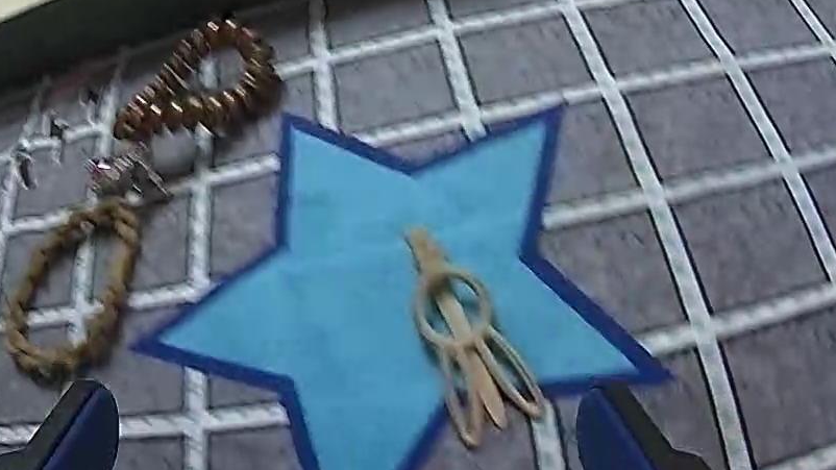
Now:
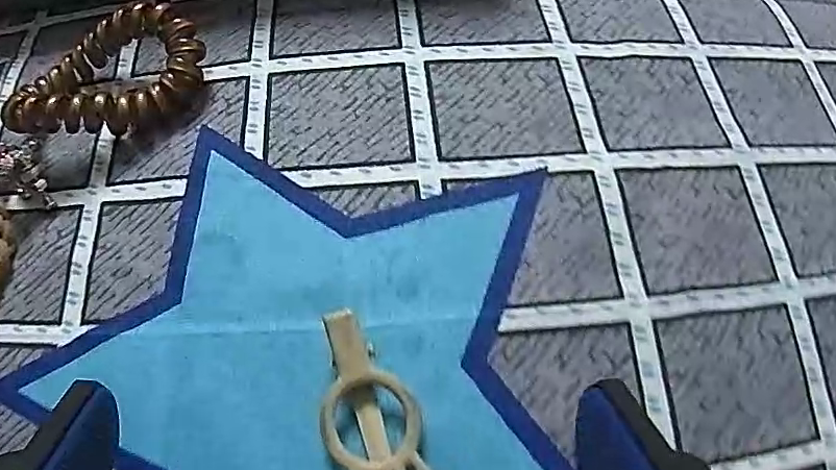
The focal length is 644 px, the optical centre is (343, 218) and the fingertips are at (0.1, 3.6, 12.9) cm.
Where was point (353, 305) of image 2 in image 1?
[426, 223]
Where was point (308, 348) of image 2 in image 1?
[395, 264]
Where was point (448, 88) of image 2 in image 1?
[477, 50]
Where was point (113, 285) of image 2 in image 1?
[230, 245]
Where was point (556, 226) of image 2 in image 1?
[578, 142]
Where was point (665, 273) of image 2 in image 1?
[673, 166]
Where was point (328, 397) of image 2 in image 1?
[417, 296]
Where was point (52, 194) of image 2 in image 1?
[166, 185]
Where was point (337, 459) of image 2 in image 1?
[429, 340]
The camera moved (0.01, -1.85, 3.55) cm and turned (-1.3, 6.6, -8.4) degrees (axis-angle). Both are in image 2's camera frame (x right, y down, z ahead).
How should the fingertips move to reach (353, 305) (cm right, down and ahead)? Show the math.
In image 1: (426, 223)
Lens distortion: small
Corrected for the turn = (426, 223) rotated by (1.3, -6.6, 8.4) degrees = (351, 215)
Parallax in y = 215 - 305 = -90 px
Pixels from centre = 215 - 218 = -3 px
Depth = (focal length * move down - pixels from centre * move ahead) / parallax = (644 * (-1.85) - (-3) * 3.55) / (-90) = (-1191.4 - (-10.65)) / (-90) = -1180.75 / (-90) = 13.1 cm
Right of the camera = (x - centre x) * depth / focal length = (353 - 343) * 13.1 / 644 = 0.2 cm
Down from the camera = (y - centre y) * depth / focal length = (305 - 218) * 13.1 / 644 = 1.8 cm
Offset = (right, down, depth) - fingertips = (0.2, 1.8, 13.1) - (0.1, 3.6, 12.9) = (0.1, -1.8, 0.2) cm
Between the fingers? maybe
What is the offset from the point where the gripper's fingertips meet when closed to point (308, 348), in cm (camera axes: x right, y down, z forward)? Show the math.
In image 1: (395, 264)
Lens distortion: small
Corrected for the turn = (395, 264) rotated by (1.3, -6.6, 8.4) degrees = (315, 251)
Parallax in y = 251 - 348 = -97 px
Pixels from centre = 251 - 218 = 33 px
Depth = (focal length * move down - pixels from centre * move ahead) / parallax = (644 * (-1.85) - 33 * 3.55) / (-97) = (-1191.4 - 117.15) / (-97) = -1308.55 / (-97) = 13.5 cm
Right of the camera = (x - centre x) * depth / focal length = (308 - 343) * 13.5 / 644 = -0.7 cm
Down from the camera = (y - centre y) * depth / focal length = (348 - 218) * 13.5 / 644 = 2.7 cm
Offset = (right, down, depth) - fingertips = (-0.7, 2.7, 13.5) - (0.1, 3.6, 12.9) = (-0.8, -0.9, 0.6) cm
Between the fingers? maybe
